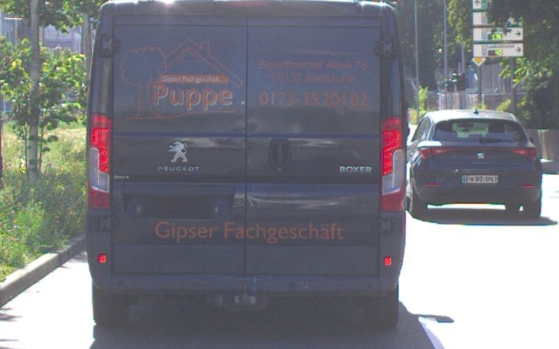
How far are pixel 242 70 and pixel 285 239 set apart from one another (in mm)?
1058

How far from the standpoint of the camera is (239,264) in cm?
1450

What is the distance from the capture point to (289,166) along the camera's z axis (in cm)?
1447

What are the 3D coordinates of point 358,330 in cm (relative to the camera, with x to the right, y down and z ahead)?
(51, 101, 1558)

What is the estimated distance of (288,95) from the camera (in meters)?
14.4

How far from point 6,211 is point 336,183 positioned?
806cm

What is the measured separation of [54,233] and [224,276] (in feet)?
25.0

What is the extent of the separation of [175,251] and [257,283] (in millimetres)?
529

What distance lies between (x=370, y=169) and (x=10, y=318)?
3094 mm

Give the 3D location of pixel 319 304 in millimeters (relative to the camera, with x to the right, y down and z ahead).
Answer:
(247, 804, 14799)

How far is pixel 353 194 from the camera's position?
14.3 metres

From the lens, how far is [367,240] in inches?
571

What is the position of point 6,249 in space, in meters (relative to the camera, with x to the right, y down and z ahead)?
(-2.23, 0.60, 19.51)

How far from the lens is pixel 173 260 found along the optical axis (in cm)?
1446

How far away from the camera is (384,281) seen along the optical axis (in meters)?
14.5

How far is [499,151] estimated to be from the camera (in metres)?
30.7

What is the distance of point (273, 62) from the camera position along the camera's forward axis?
14.4 metres
